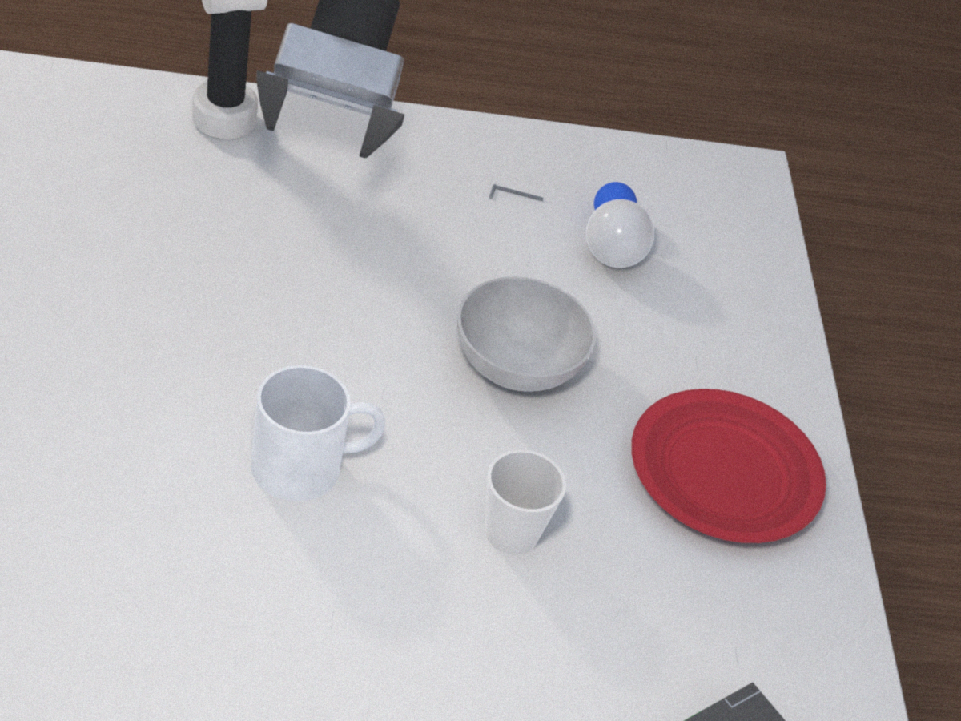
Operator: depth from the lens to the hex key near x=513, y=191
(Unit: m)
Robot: Its depth is about 1.80 m.
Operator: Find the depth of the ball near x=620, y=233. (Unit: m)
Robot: 1.70 m, roughly.
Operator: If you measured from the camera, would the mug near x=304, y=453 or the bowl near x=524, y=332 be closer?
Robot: The mug is closest.
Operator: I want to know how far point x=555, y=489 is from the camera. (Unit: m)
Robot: Point x=555, y=489 sits about 1.44 m away.
